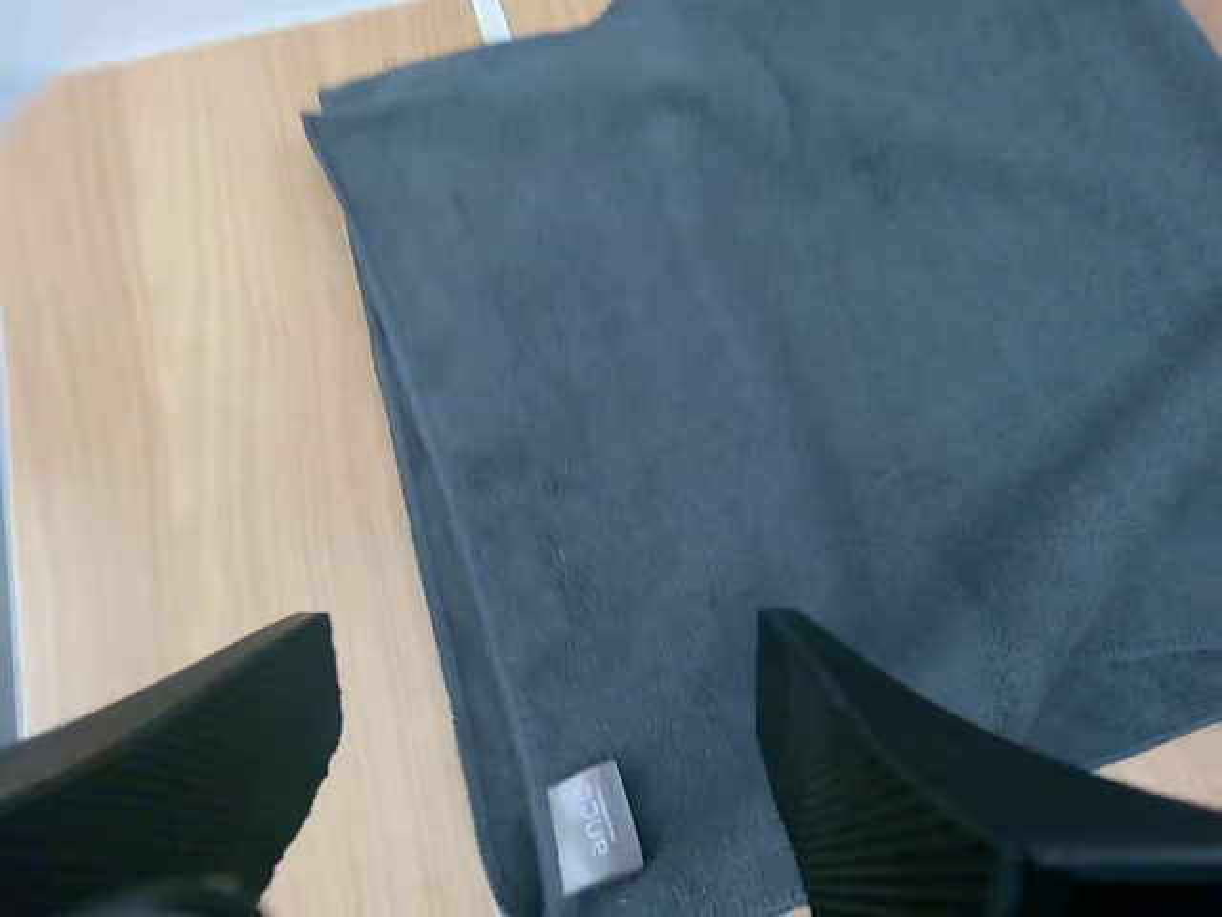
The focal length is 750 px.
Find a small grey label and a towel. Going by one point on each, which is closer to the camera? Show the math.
Small grey label: pixel (589, 828), depth ~ 25.3 cm
Towel: pixel (802, 383), depth ~ 29.7 cm
Compare the depths: 25.3 < 29.7
Answer: small grey label
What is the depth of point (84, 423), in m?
0.30
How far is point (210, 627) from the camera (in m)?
0.28
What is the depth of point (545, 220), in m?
0.32
